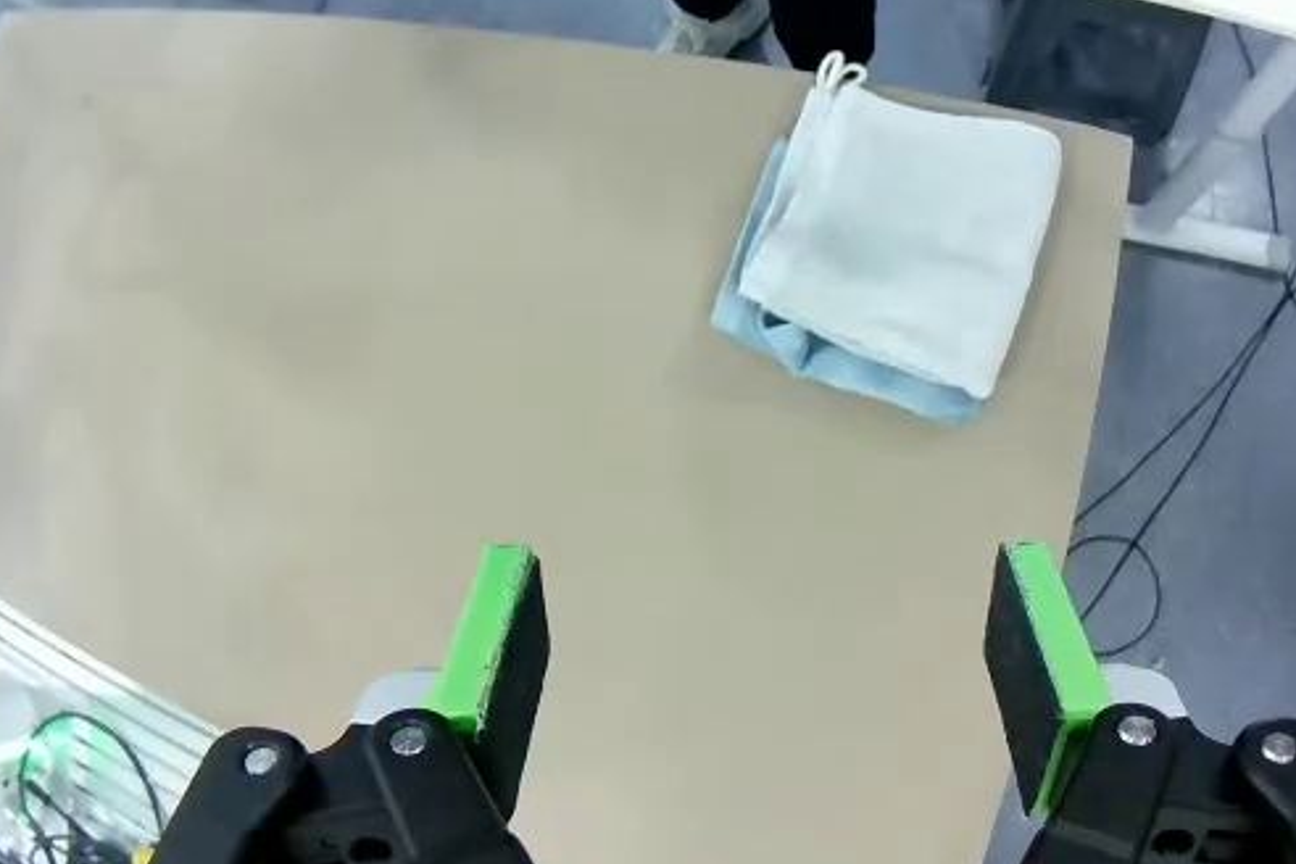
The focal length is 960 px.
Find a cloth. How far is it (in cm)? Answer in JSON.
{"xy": [891, 243], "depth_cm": 60.5}
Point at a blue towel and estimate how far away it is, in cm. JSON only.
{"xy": [802, 351], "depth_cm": 60.6}
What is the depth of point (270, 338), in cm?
70.0
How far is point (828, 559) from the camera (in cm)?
61.3
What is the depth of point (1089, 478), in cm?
144.8
